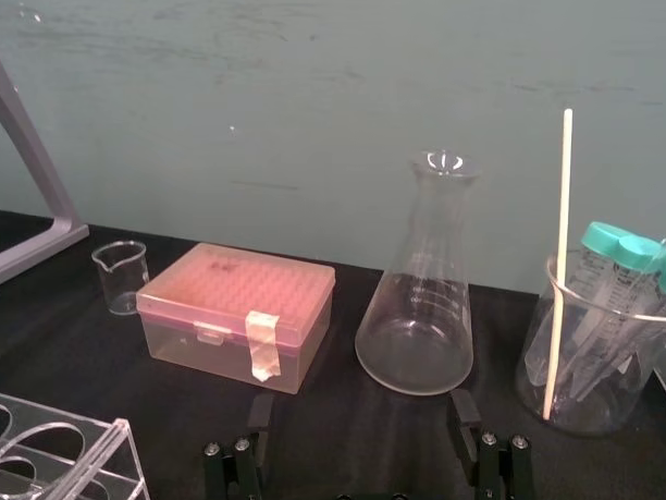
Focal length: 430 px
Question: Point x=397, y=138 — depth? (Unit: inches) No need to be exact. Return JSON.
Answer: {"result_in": 24}

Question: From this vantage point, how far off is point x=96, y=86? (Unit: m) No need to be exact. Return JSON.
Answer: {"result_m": 0.69}

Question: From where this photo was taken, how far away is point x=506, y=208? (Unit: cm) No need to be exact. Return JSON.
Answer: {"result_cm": 63}

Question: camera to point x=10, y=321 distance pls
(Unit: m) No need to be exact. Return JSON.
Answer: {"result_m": 0.33}

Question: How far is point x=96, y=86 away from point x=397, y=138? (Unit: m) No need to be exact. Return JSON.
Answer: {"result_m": 0.49}

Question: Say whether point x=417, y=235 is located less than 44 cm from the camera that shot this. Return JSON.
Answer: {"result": true}

